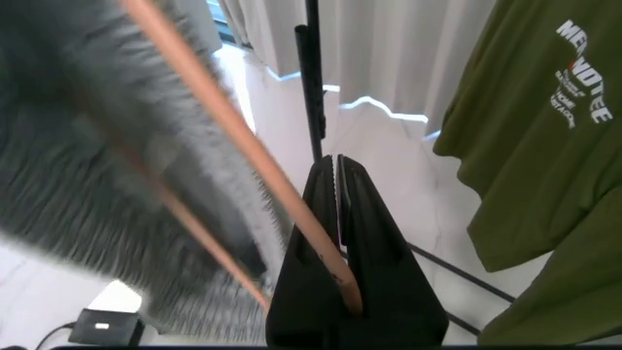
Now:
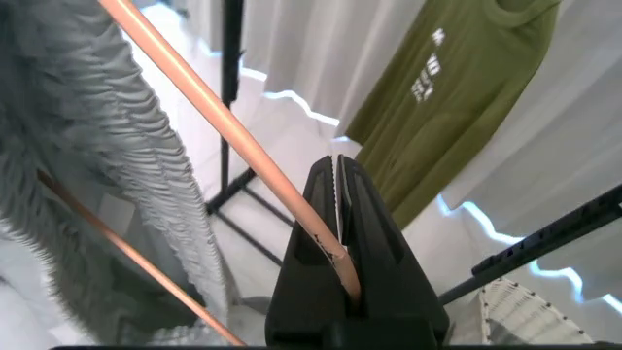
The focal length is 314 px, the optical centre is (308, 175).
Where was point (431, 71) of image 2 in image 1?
[585, 81]
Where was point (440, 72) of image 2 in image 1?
[602, 86]
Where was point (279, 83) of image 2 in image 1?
[353, 91]
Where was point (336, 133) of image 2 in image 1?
[427, 131]
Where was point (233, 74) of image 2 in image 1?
[319, 115]
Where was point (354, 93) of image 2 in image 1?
[439, 85]
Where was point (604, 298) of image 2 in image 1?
out of view
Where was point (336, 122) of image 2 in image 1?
[425, 118]
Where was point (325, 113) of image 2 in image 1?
[409, 111]
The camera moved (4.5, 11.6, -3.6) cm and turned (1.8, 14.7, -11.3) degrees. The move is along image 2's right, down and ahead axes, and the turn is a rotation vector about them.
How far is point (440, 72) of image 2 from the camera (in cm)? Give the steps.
Match in image 1: (602, 86)
Lens distortion: too large to triangulate
Estimated depth ~ 42.6 cm
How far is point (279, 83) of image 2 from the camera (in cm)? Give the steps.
Match in image 1: (353, 91)
Lens distortion: small
With the camera's turn undone = (353, 91) rotated by (-1.8, -14.7, 11.3) degrees = (287, 105)
Parallax in y = 105 - 83 = 22 px
Pixels from centre = 105 - 175 = -70 px
Depth = (focal length * move down - pixels from centre * move ahead) / parallax = (314 * 11.6 - (-70) * (-3.6)) / 22 = (3642.4 - 252) / 22 = 3390.4 / 22 = 154.1 cm
